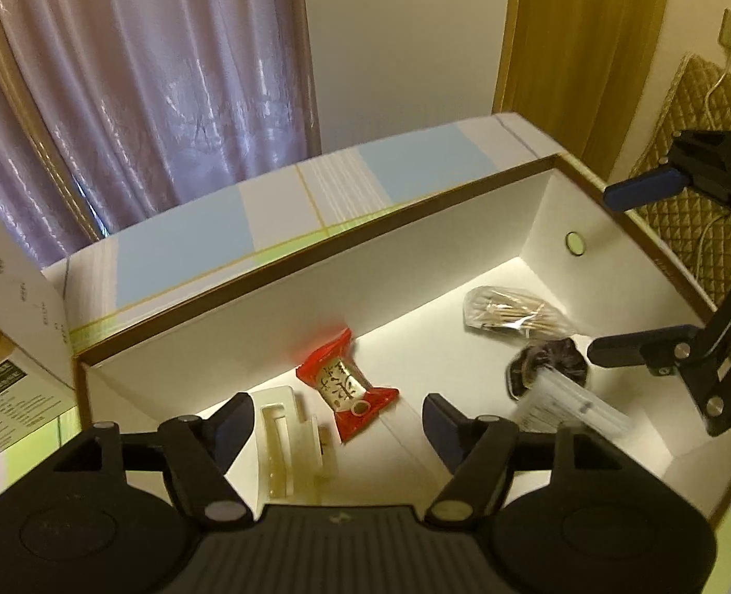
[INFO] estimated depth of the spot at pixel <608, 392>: 26 centimetres.
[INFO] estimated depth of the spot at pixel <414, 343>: 29 centimetres.
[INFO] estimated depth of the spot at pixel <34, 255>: 98 centimetres.
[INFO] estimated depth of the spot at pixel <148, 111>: 99 centimetres.
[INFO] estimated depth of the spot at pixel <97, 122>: 89 centimetres.
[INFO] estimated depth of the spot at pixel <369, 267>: 23 centimetres.
